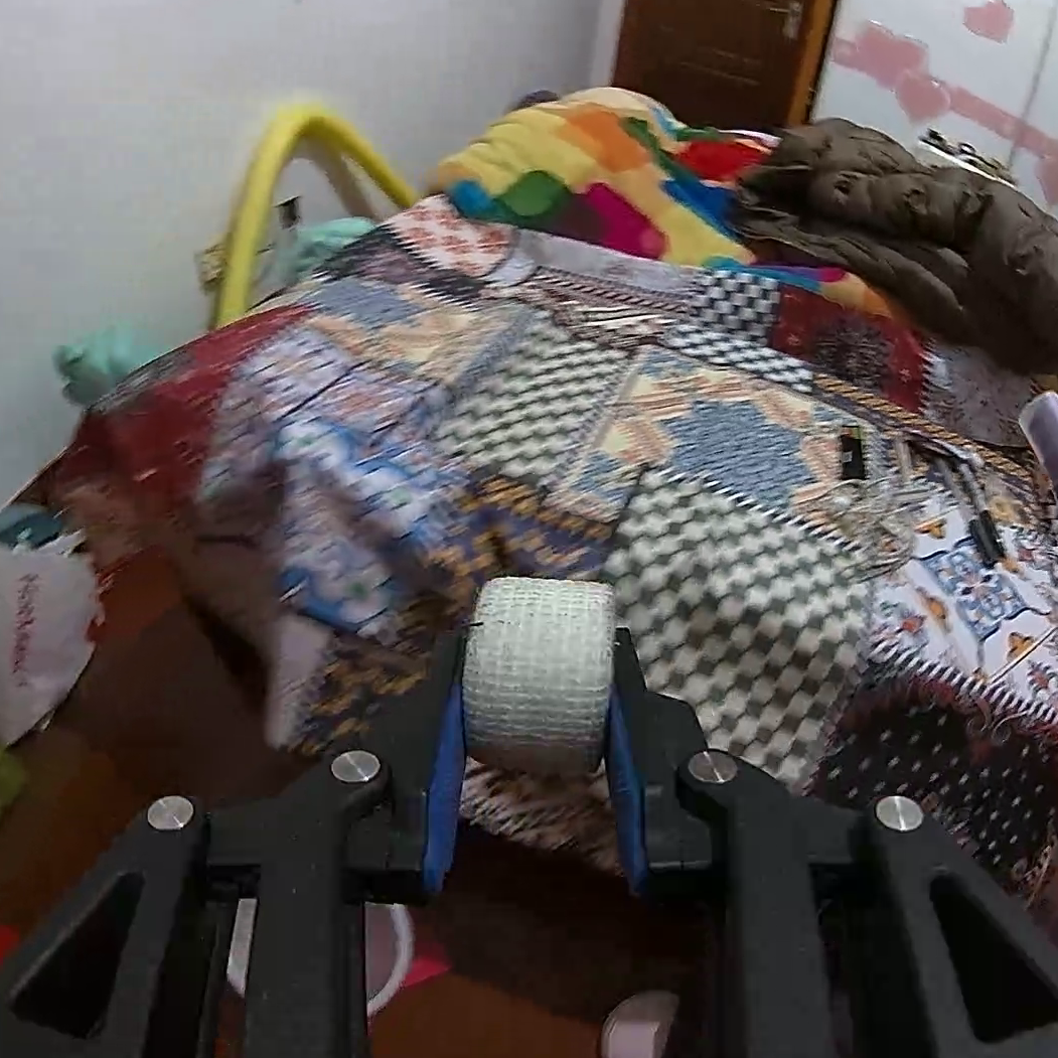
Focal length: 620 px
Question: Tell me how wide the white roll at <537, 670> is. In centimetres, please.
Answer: Probably around 2.6 centimetres.

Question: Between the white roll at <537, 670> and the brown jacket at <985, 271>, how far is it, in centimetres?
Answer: roughly 72.0 centimetres

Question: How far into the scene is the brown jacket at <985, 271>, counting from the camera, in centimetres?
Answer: Maybe 52.8 centimetres.

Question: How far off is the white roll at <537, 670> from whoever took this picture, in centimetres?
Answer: 10.3 centimetres or so.

